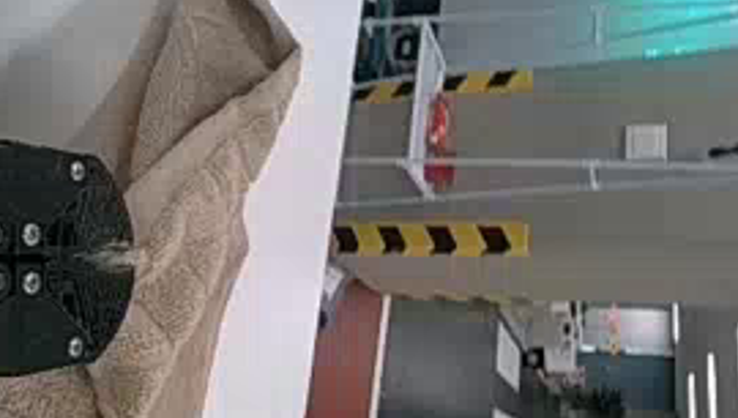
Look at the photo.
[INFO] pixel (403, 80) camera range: 8.1 ft.
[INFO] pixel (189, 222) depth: 1.0 ft.
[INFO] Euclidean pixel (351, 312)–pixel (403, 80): 3.6 ft.
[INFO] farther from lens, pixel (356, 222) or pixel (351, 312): Pixel (351, 312).
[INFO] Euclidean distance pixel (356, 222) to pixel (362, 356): 3.0 ft.
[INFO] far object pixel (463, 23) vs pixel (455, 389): Pixel (455, 389).
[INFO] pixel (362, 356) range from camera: 9.5 ft.
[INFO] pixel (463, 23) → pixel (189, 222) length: 7.4 ft.
